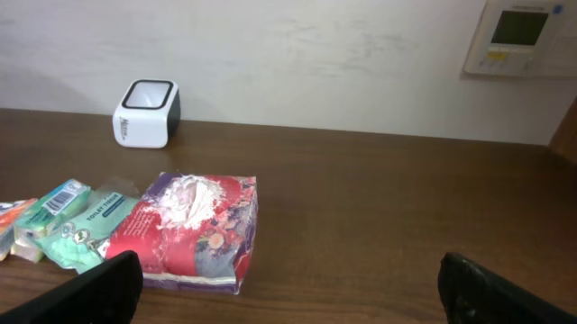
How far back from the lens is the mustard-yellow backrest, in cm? This image doesn't seem to have a mustard-yellow backrest in it.
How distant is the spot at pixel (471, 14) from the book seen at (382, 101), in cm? I don't see the book anywhere in the frame.
